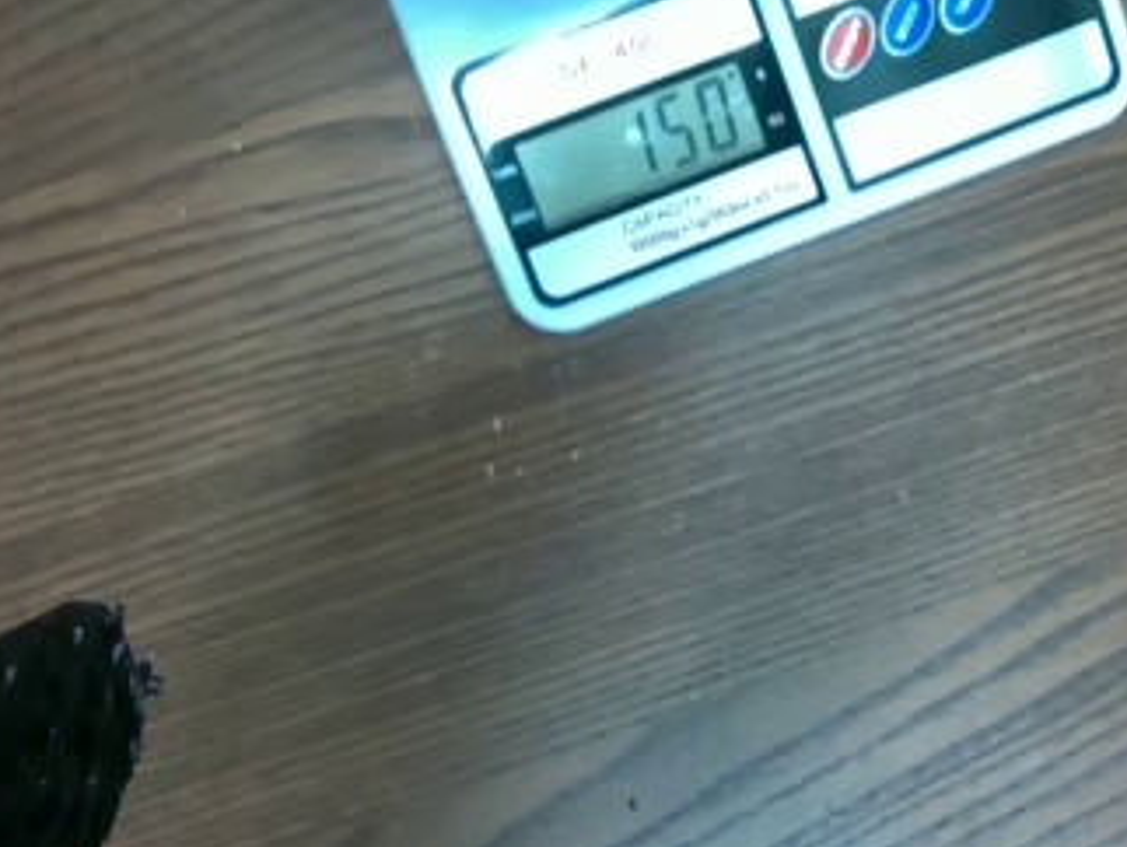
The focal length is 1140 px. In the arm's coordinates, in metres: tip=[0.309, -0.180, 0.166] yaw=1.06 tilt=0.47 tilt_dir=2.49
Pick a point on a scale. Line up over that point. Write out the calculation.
Scale: at (740, 50)
Where the gripper would land: (635, 419)
Gap right in the image ~ 0.021 m
Gap up in the image ~ 0.083 m
Image right, in the arm's axes = (cos(yaw), sin(yaw)) = (cos(1.06), sin(1.06)) = (0.489, 0.872)
Image up, in the arm's axes = (-sin(yaw), cos(yaw)) = (-0.872, 0.489)
Move = gap right * image right + gap up * image up = 0.021 * (0.489, 0.872) + 0.083 * (-0.872, 0.489) = (-0.062, 0.059) m
Goal = tip + move = (0.309, -0.180) + (-0.062, 0.059) = (0.247, -0.121) m
Distance to move = sqrt((-0.062)**2 + 0.059**2) = 0.086 m
Lined up before the move (within 0.02 m)? 0.086 >= 0.02, so no
